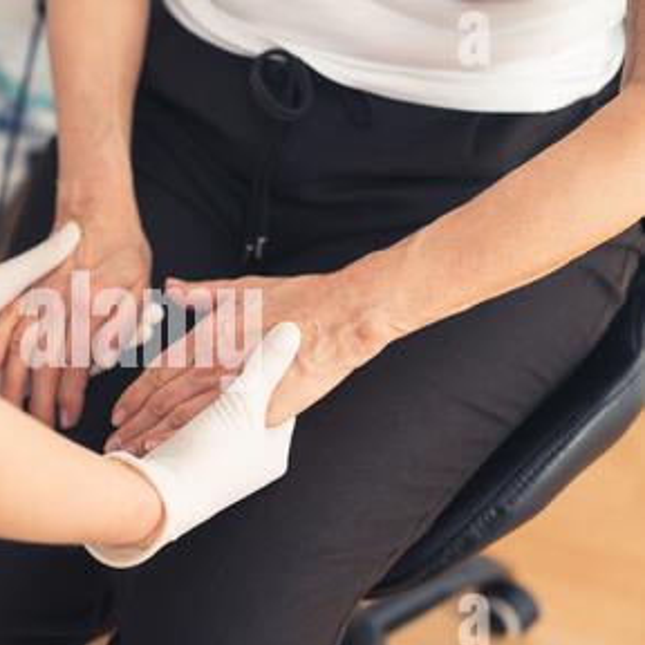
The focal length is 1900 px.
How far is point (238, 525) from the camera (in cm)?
108.5
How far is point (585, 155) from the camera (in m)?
1.049
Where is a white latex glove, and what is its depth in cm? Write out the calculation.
Position in the image: (218, 451)
Edges: (122, 567), (301, 332)
Apparent size = √((301 − 122)² + (567 − 332)²) = 295 px
Real size ≈ 16.5 cm
Depth = focal length × real size / apparent size = 1900 × 16.5 / 295 = 106.3 cm
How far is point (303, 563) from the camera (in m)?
1.075
